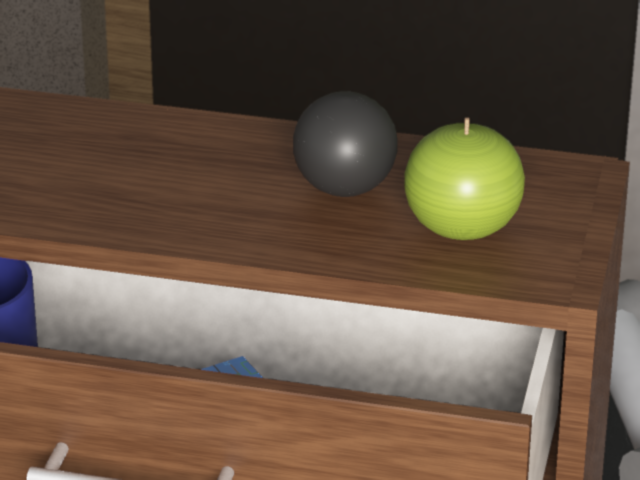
Operator: Work out how far pixel (19, 226) is from the ball at (345, 144).
Robot: About 0.7 ft.
Operator: Work out how far pixel (432, 387) is from pixel (241, 242).
Robot: About 0.6 ft.
Operator: Work out how far pixel (183, 386) is from pixel (165, 68).
Robot: About 8.0 ft.
Operator: Work out how far pixel (559, 33) is from pixel (627, 168).
Robot: About 6.6 ft.
Operator: please estimate depth for pixel (559, 33)
Robot: About 11.4 ft.
Operator: How far into the scene is the ball at (345, 144), counting from the camera?
Robot: About 4.7 ft.
